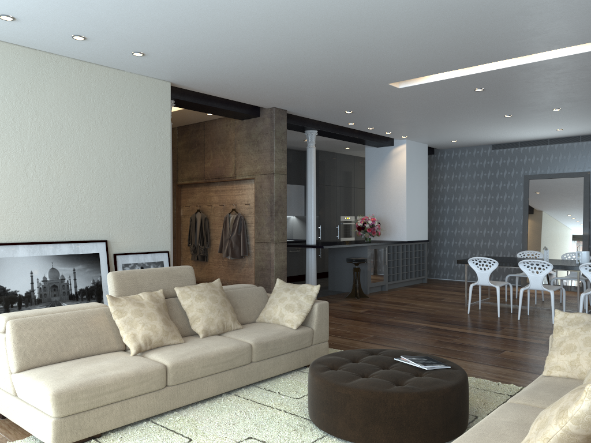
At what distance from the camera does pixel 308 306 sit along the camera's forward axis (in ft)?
15.3

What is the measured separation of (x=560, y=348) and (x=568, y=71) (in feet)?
12.3

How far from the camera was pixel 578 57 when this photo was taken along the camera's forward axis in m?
5.20

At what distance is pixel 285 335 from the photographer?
4365mm

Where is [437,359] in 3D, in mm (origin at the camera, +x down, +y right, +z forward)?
(979, 1012, 3639)

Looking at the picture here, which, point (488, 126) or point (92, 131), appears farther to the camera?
point (488, 126)

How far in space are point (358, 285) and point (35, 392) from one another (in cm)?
644

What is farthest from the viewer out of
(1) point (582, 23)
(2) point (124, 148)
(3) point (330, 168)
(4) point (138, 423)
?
(3) point (330, 168)

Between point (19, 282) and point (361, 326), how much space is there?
388 centimetres

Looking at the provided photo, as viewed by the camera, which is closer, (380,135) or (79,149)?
(79,149)

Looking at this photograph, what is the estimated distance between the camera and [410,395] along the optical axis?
293cm

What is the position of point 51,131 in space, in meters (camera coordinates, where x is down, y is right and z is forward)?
(-0.88, -2.40, 5.05)

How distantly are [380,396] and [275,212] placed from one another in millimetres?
4709

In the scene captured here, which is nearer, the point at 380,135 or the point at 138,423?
the point at 138,423

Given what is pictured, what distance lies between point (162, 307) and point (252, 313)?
1.01 meters

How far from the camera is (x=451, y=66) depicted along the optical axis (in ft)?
18.0

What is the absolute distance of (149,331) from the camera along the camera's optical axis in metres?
3.75

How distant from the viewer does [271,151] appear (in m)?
7.47

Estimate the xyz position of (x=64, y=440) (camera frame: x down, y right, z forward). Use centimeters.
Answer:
(126, -132, 294)

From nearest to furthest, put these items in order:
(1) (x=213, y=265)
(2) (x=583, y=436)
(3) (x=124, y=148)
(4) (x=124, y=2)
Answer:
(2) (x=583, y=436)
(4) (x=124, y=2)
(3) (x=124, y=148)
(1) (x=213, y=265)

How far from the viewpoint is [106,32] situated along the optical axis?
449cm

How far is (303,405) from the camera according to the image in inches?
144

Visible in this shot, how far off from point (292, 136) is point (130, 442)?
302 inches
